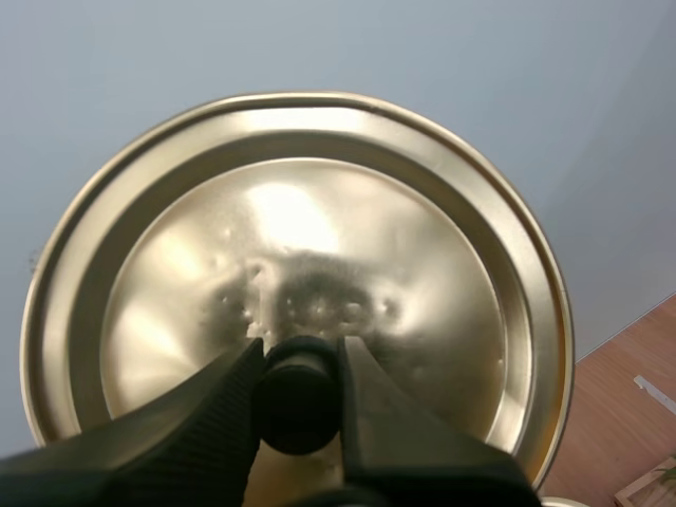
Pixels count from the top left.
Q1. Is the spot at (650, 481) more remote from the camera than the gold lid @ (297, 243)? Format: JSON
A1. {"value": true}

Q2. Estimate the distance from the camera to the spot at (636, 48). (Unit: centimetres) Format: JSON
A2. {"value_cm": 34.6}

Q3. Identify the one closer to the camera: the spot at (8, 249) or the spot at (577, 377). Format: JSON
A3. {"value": "spot at (8, 249)"}

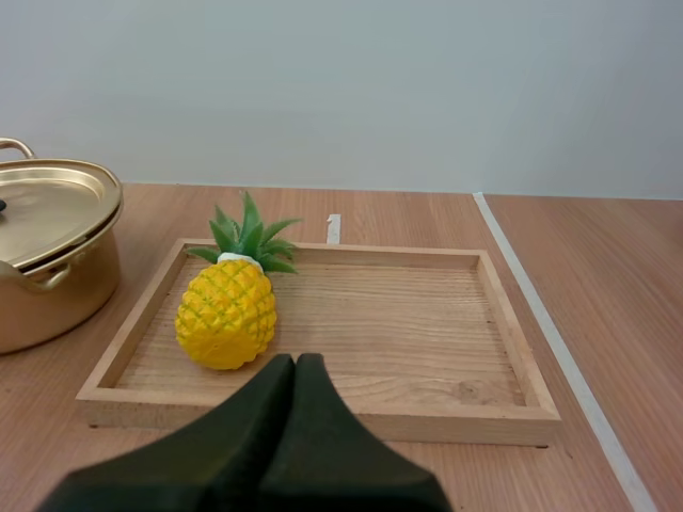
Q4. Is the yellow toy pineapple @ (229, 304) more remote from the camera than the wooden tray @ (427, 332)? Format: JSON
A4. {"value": false}

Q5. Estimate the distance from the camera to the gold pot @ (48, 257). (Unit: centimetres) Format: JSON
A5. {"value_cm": 24.5}

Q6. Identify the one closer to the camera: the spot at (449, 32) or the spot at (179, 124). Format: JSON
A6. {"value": "spot at (449, 32)"}

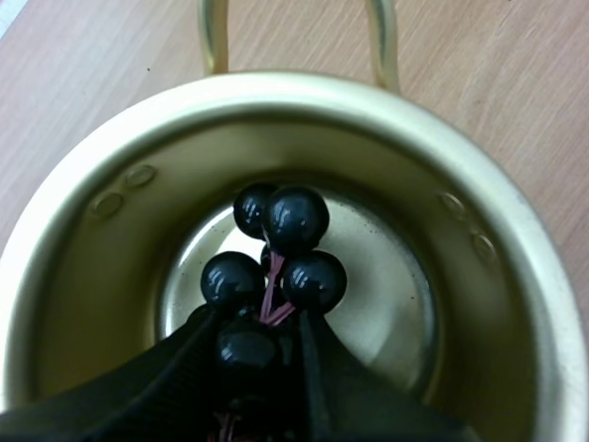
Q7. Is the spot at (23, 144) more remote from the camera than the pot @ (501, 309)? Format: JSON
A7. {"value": true}

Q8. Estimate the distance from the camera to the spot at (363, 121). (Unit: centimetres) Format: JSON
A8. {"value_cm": 10.1}

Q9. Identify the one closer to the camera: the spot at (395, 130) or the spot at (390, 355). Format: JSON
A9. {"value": "spot at (395, 130)"}

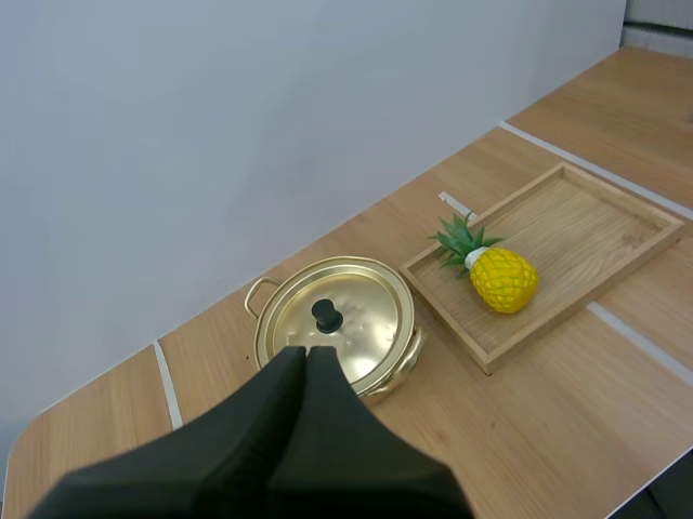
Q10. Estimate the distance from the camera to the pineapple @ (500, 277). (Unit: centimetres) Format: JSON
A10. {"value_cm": 41.4}

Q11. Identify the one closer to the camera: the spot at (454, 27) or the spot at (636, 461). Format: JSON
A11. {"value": "spot at (636, 461)"}

